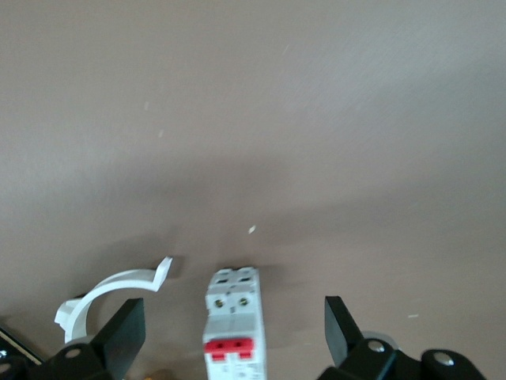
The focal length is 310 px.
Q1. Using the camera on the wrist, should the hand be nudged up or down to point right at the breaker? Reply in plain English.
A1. To point straight at the breaker, the robot's hand shifts in its camera picture down.

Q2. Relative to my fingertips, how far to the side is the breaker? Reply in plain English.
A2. Centering the tool tip on the breaker calls for a sideways translation of 0.2 cm left.

